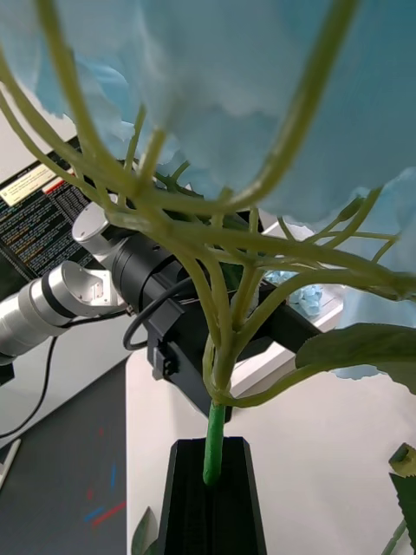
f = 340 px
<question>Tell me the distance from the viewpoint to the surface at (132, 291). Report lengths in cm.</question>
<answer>29.3 centimeters.</answer>
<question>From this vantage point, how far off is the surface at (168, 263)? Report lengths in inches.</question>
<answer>11.1 inches.</answer>
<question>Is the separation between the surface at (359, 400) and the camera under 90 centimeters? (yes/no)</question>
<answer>Yes.</answer>
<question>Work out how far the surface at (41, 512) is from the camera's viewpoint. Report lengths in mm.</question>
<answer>1904 millimeters.</answer>
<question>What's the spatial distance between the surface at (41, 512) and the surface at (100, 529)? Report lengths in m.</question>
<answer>0.574 meters.</answer>
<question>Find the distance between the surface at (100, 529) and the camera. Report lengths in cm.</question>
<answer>156.7 centimeters.</answer>
